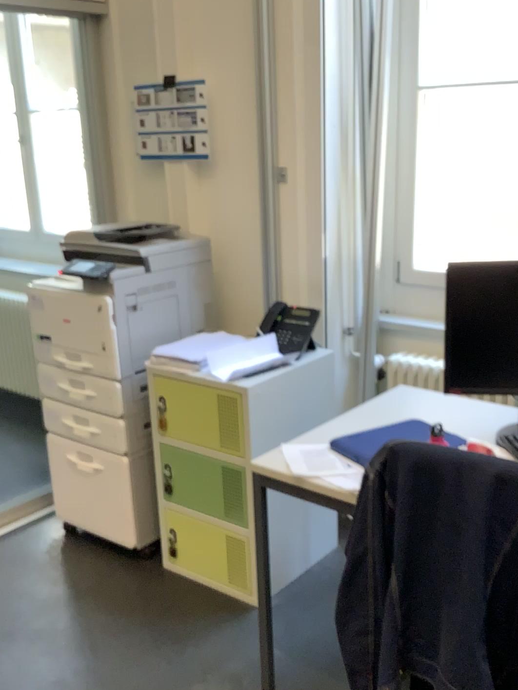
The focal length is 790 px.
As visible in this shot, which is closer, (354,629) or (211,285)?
(354,629)

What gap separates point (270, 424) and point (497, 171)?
1.31 m

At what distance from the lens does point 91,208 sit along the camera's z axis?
4042 mm

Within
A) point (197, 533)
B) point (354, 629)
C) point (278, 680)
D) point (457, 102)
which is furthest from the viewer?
point (457, 102)

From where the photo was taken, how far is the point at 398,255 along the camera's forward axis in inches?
128

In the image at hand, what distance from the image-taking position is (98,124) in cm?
361

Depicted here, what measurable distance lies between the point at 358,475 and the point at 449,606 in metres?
0.53

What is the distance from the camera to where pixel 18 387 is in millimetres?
4568

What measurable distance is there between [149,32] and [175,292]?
3.63 feet

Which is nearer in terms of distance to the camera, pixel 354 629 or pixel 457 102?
pixel 354 629

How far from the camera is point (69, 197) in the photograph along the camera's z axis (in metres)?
4.68

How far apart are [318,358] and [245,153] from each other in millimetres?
833

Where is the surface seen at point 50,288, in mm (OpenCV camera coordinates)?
(-752, -203, 2888)

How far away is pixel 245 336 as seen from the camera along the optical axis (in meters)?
3.14

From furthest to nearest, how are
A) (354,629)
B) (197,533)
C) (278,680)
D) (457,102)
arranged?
(457,102), (197,533), (278,680), (354,629)

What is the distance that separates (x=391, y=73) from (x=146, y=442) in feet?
5.60

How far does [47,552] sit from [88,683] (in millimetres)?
841

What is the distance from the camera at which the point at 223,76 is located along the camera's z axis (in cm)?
303

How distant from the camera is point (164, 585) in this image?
2.83 m

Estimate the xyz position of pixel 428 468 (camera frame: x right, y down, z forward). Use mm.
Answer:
(332, 242, 1529)

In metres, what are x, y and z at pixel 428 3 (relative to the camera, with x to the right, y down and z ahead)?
(0.68, -1.37, 3.18)

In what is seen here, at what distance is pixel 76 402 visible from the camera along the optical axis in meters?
3.00

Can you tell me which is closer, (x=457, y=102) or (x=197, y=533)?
(x=197, y=533)
